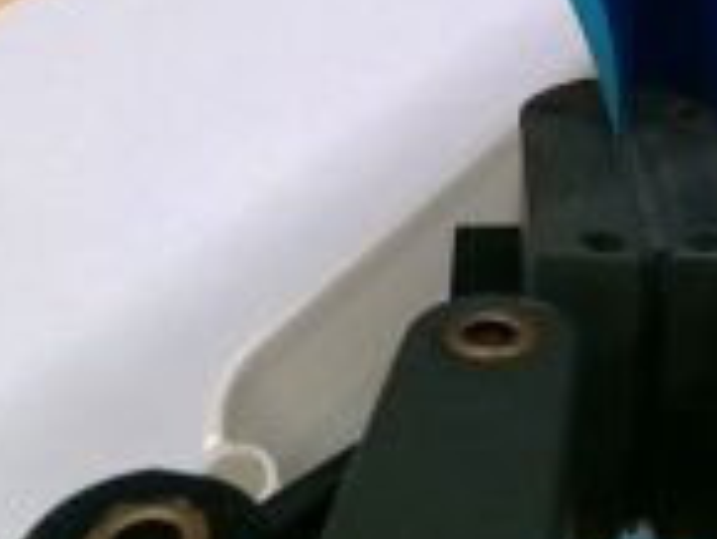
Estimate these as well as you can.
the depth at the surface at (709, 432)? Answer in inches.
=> Maybe 3.3 in.
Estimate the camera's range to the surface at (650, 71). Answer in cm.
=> Maybe 11.5 cm.
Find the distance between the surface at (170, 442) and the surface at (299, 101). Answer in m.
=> Close to 0.121 m.
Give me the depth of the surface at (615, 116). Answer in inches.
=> That's 4.2 in.
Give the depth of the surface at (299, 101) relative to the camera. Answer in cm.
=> 34.3 cm.
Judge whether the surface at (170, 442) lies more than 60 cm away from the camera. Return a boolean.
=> False
